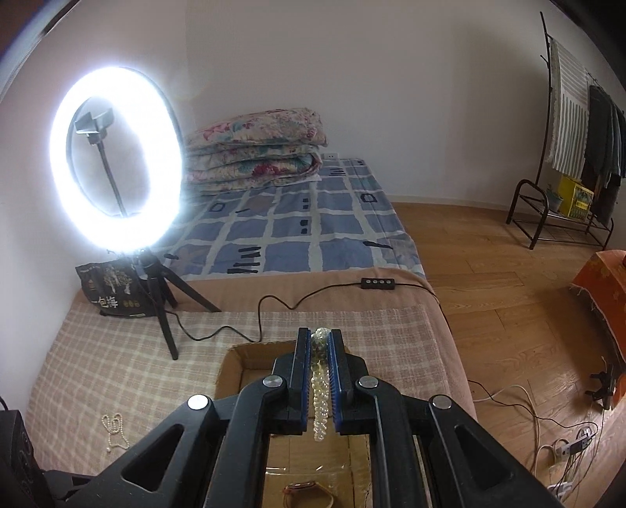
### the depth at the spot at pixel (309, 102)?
1.123 m

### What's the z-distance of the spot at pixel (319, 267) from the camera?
0.552 m

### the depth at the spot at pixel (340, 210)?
0.781 m

